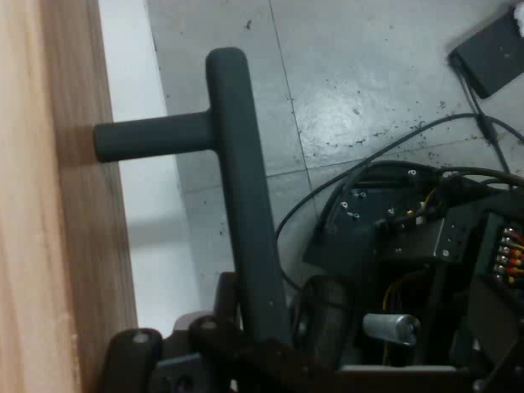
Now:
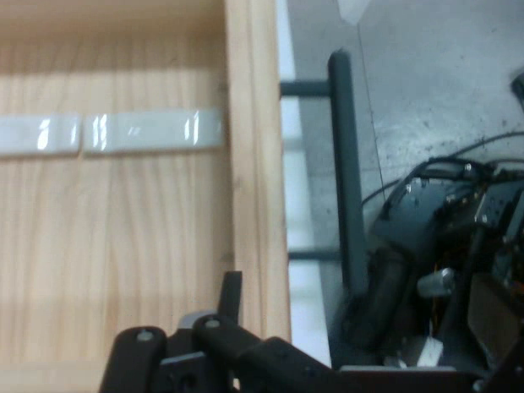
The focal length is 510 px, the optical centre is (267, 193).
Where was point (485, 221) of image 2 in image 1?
[446, 255]
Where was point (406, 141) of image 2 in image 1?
[334, 134]
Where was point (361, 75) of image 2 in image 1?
[275, 55]
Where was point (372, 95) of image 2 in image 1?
[290, 80]
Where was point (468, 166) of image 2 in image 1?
[412, 170]
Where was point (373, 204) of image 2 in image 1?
[303, 216]
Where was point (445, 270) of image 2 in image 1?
[400, 319]
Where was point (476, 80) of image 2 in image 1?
[408, 55]
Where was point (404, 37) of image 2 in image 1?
[323, 5]
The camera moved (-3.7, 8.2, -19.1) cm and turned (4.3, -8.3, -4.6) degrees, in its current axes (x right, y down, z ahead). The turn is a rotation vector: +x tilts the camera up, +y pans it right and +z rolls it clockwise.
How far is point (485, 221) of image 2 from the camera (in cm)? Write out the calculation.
In image 1: (446, 255)
Lens distortion: small
With the camera's turn undone = (446, 255) rotated by (-4.3, 8.3, 4.6) degrees = (529, 318)
Shift in y = 318 − 221 = 97 px
Pixels from centre = 318 − 193 = 125 px
Depth = (focal length × move down − pixels from centre × move ahead) ÷ shift = (510 × 8.2 − 125 × (-19.1)) ÷ 97 = (4182 − (-2387.5)) ÷ 97 = 6569.5 ÷ 97 = 67.7 cm
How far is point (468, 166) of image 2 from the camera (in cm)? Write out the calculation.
In image 1: (412, 170)
Lens distortion: small
With the camera's turn undone = (412, 170) rotated by (-4.3, 8.3, 4.6) degrees = (496, 224)
Shift in y = 224 − 166 = 58 px
Pixels from centre = 224 − 193 = 31 px
Depth = (focal length × move down − pixels from centre × move ahead) ÷ shift = (510 × 8.2 − 31 × (-19.1)) ÷ 58 = (4182 − (-592.1)) ÷ 58 = 4774.1 ÷ 58 = 82.3 cm
